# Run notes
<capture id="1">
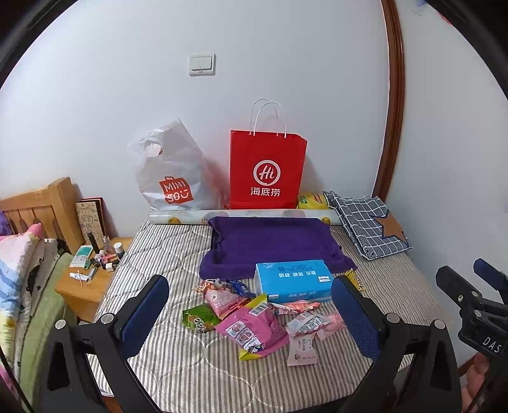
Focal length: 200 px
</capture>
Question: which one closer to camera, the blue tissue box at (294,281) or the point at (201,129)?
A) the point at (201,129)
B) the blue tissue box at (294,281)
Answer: B

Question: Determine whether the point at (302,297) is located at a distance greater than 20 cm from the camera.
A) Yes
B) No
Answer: A

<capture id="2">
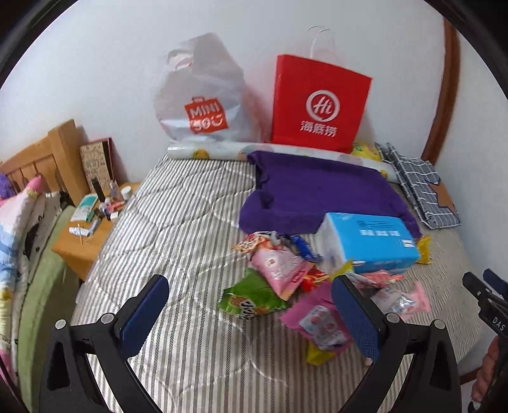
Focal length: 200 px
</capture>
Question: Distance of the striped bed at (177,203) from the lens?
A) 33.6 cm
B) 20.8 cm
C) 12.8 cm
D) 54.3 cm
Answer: A

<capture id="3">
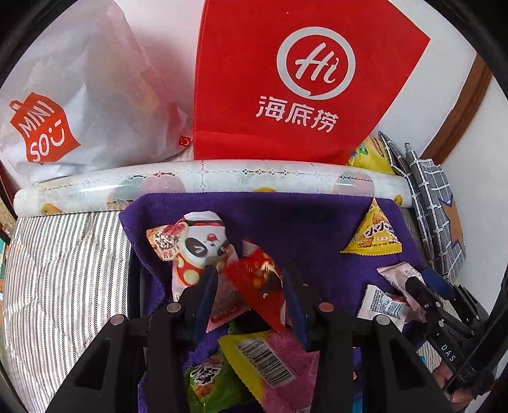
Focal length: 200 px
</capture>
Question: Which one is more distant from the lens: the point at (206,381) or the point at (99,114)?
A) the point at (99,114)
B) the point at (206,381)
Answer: A

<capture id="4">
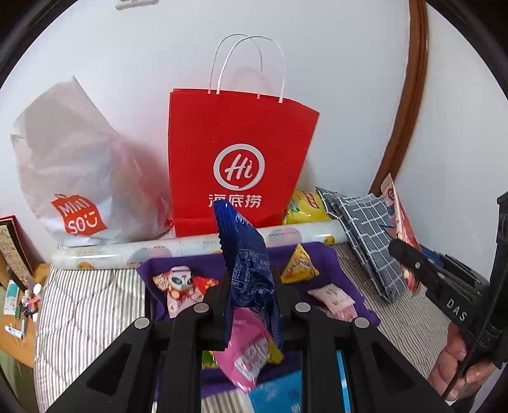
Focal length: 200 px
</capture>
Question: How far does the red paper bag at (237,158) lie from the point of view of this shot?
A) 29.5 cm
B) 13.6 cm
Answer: A

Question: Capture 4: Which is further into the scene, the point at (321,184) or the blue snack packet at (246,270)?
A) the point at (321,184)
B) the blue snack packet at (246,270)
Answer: A

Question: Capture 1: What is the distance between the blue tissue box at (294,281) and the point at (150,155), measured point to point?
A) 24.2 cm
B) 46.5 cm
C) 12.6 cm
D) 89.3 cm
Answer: B

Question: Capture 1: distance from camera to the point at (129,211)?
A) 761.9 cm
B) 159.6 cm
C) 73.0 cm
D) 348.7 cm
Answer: C

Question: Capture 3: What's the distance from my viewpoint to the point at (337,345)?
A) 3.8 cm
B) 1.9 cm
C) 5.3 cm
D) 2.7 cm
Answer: C

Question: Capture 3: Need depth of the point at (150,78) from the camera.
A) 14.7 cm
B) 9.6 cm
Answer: A

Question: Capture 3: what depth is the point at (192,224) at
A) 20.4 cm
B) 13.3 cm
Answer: B

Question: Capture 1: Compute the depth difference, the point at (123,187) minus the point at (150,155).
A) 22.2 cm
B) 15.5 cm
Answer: A

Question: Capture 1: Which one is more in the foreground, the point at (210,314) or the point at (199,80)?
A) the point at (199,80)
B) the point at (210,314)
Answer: B

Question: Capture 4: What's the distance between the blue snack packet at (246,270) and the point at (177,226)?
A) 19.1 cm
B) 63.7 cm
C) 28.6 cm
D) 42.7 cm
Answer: C

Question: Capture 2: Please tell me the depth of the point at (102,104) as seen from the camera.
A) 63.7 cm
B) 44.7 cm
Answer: B

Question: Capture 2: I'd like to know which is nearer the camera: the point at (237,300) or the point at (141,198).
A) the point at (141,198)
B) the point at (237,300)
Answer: B

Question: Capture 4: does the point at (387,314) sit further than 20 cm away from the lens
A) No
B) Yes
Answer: B

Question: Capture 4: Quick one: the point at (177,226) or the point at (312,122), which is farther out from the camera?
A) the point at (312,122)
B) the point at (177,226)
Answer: B

